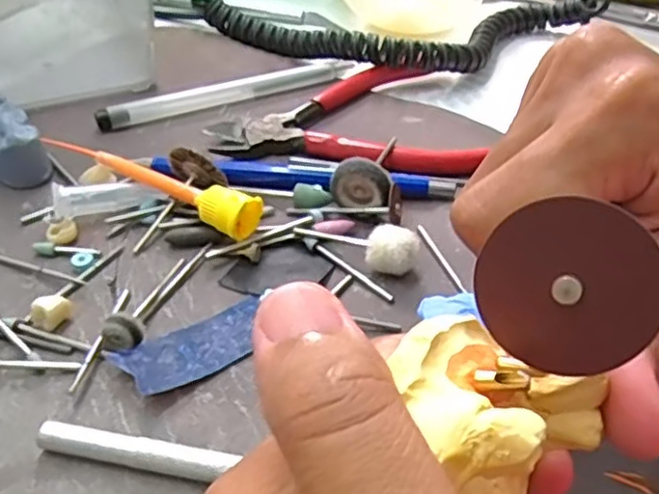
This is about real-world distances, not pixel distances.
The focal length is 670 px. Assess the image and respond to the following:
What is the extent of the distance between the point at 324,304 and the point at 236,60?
26.1cm

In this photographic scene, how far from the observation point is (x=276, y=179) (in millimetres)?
270

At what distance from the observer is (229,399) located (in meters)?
0.201

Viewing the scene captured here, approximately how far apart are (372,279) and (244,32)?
0.619 feet

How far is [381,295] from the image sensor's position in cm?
23.1

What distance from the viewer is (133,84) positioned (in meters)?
0.324

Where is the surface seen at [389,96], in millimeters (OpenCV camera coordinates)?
(30, -75, 332)

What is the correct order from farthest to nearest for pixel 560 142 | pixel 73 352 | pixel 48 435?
pixel 73 352
pixel 48 435
pixel 560 142

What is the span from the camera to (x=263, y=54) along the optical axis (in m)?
0.354

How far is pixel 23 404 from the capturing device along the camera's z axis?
0.198m

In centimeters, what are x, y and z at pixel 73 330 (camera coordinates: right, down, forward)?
(-8.1, 2.7, 21.8)

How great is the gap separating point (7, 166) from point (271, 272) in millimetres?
122

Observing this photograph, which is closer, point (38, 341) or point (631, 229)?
point (631, 229)

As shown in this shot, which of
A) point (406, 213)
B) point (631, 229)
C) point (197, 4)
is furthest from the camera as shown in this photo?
point (197, 4)

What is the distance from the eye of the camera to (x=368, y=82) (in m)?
0.328

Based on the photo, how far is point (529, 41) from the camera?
386 millimetres

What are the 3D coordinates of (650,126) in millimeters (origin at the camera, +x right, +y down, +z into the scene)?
(71, -27, 144)

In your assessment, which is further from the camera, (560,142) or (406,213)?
(406,213)

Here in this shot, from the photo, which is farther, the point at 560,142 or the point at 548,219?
the point at 560,142

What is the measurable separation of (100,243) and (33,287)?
1.09 inches

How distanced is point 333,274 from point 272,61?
6.17 inches

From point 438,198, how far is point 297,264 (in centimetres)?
7.0

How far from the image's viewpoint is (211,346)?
212 millimetres
